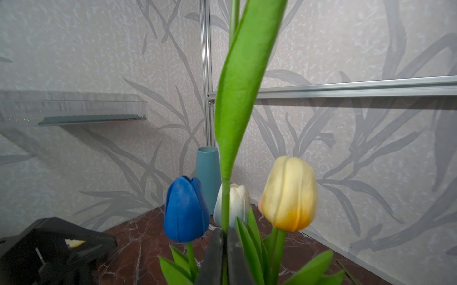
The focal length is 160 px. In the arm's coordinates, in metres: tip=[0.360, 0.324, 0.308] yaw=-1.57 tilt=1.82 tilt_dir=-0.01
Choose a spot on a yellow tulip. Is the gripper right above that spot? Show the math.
Yellow tulip: pixel (289, 195)
Where the gripper would land: (224, 234)
Error right in the picture ≈ 0.039 m
Error up in the picture ≈ 0.005 m
Picture right, in the arm's axes = (cos(yaw), sin(yaw)) = (cos(-1.57), sin(-1.57)) = (0.001, -1.000)
Picture up, in the arm's axes = (-sin(yaw), cos(yaw)) = (1.000, 0.001)
Move = error right × picture right + error up × picture up = 0.039 × (0.001, -1.000) + 0.005 × (1.000, 0.001) = (0.005, -0.039) m
Target = tip + move = (0.360, 0.324) + (0.005, -0.039) = (0.365, 0.285) m
Length of the move = √(0.005² + (-0.039)²) = 0.039 m
Lined up (within 0.02 m)? 0.039 ≥ 0.02, so no
